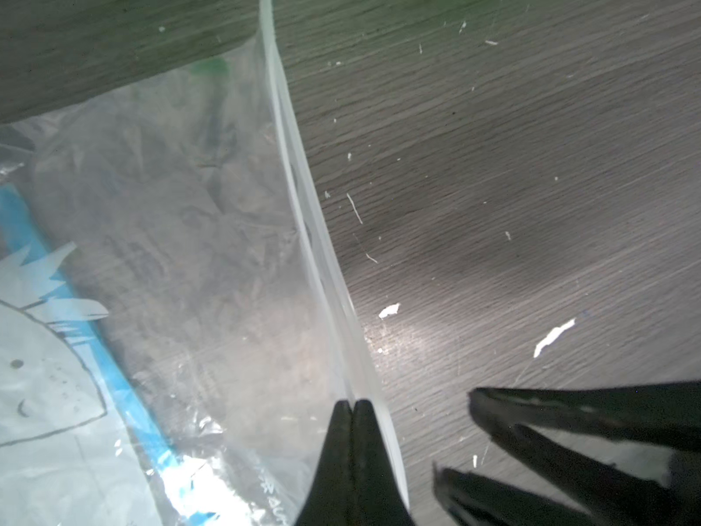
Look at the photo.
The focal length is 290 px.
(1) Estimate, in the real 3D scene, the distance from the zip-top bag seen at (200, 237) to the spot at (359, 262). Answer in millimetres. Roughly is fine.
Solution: 78 millimeters.
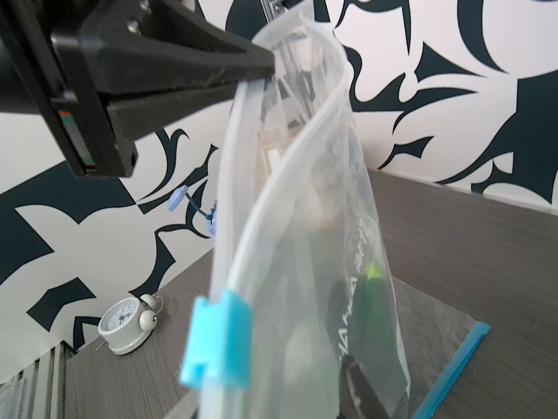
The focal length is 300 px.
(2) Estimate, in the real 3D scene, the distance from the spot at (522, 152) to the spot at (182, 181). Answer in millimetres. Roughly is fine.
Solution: 652 millimeters.
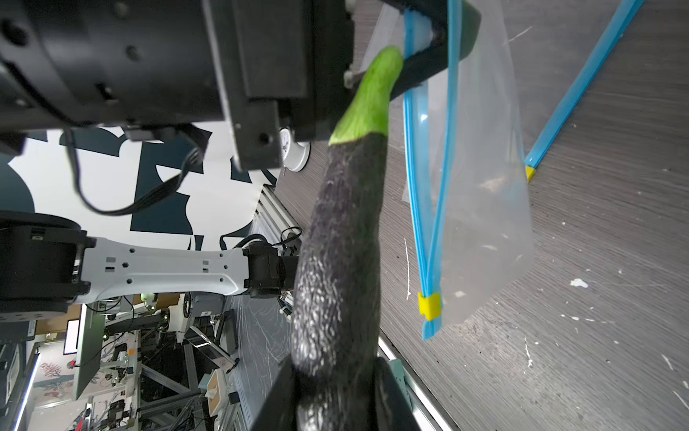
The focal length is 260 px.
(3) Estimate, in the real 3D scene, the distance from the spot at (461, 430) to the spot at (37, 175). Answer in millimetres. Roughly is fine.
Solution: 791 millimeters.
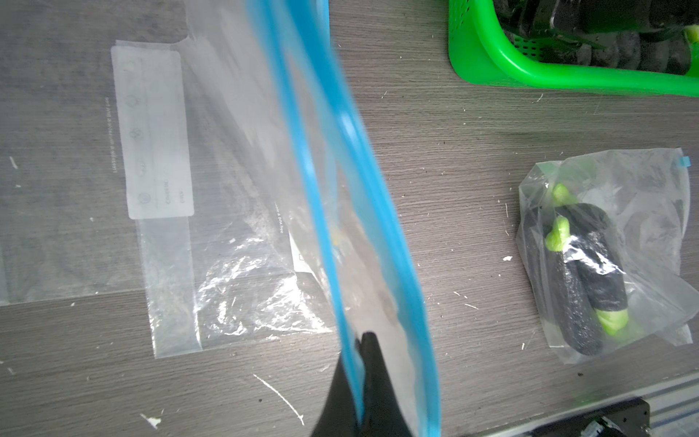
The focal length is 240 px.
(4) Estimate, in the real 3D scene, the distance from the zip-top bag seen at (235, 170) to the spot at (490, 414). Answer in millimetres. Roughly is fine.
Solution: 407 millimeters.
